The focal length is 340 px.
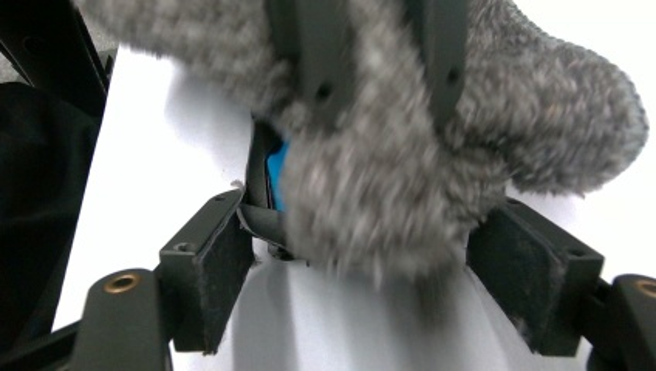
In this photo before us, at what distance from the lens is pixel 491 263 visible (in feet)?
0.261

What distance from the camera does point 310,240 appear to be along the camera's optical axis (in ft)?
0.197

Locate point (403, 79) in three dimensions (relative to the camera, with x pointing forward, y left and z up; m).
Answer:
(0.064, -0.014, 0.020)

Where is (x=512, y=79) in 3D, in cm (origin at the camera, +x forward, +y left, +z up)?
(7.5, -4.2, 2.4)

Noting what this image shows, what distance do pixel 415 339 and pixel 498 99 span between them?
6.8 centimetres

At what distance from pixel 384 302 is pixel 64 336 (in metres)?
0.078

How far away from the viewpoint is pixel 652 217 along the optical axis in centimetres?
11.4

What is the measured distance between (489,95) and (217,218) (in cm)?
6.5

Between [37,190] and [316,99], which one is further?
[37,190]

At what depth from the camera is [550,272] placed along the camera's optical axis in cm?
6.1

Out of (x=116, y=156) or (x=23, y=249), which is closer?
(x=116, y=156)

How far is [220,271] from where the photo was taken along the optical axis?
2.71 inches

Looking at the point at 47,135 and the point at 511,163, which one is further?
the point at 47,135

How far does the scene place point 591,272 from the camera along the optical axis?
0.190ft

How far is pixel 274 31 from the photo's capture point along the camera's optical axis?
6.6 centimetres

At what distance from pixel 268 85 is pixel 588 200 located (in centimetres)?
11.8

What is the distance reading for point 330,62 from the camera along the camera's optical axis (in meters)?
0.062

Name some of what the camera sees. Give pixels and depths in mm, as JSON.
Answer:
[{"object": "cloth", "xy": [557, 101], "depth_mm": 74}]
